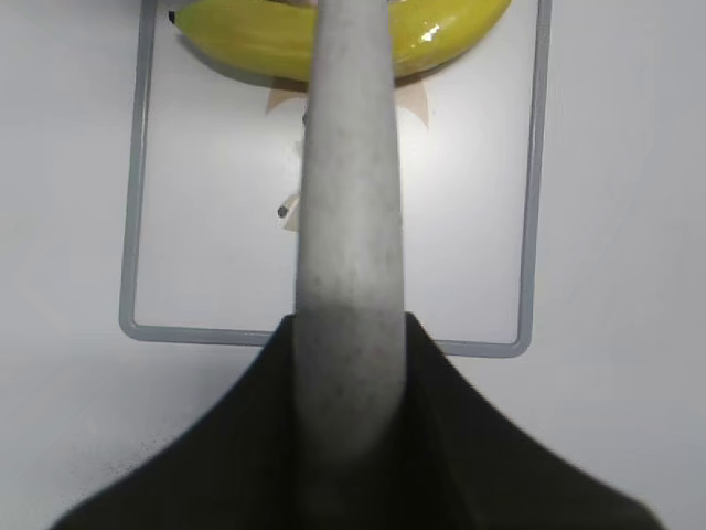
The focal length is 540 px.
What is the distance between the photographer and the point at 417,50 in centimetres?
27.7

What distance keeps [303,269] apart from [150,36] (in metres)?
0.26

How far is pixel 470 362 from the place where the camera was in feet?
1.02

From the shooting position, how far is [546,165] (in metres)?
0.31

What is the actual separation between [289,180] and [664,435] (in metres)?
0.26

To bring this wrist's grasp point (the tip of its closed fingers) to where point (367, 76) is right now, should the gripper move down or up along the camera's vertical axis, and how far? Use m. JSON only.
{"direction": "up", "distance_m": 0.055}

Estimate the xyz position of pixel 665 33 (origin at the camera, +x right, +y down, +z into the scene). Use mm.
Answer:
(178, -121, 313)

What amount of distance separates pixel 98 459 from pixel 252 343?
10.5 centimetres

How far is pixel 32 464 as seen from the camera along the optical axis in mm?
300

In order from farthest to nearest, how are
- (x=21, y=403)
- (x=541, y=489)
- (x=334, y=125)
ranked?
(x=21, y=403)
(x=334, y=125)
(x=541, y=489)

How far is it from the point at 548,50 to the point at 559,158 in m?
0.06

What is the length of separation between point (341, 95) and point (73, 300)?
26.4 centimetres

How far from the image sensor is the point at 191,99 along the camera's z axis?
0.992 ft

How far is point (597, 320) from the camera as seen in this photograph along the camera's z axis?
0.31 m

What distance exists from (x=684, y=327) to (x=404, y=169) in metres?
0.18

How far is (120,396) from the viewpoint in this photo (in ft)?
0.99

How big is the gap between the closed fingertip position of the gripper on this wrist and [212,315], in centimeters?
19.7

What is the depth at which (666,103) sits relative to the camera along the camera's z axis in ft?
1.03

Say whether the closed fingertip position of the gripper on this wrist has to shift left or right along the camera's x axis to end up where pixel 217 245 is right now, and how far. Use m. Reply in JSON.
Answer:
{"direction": "left", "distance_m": 0.075}

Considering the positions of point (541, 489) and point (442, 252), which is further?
point (442, 252)

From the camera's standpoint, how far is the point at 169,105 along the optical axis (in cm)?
30.2

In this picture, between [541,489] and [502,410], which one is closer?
[541,489]

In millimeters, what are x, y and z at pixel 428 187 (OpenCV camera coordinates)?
(42, -33, 307)

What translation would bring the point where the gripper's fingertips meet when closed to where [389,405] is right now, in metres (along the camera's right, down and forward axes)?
(0.007, 0.000, -0.034)

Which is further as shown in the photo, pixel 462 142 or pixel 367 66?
pixel 462 142

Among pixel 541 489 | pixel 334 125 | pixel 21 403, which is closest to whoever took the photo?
pixel 541 489

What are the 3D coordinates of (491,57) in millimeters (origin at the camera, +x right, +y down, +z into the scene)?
(77, -106, 309)
